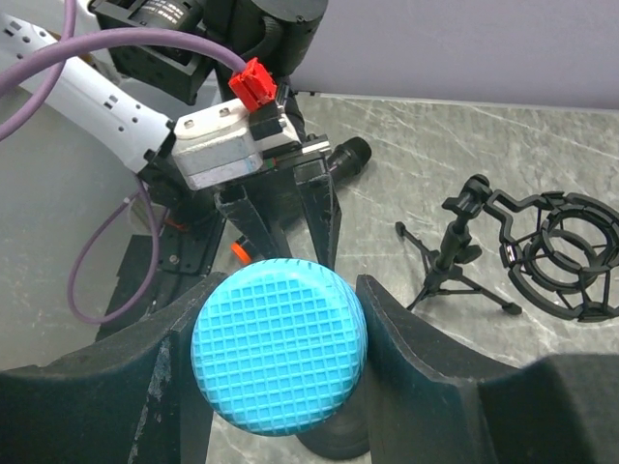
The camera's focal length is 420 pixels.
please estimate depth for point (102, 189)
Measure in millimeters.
about 647 millimeters
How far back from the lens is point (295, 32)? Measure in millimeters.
about 252 millimeters
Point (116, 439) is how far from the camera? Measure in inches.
about 2.5 inches
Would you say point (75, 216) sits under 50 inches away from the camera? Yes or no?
yes
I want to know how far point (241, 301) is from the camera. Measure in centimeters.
about 9.4 centimeters
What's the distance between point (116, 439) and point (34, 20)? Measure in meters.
about 0.388 meters
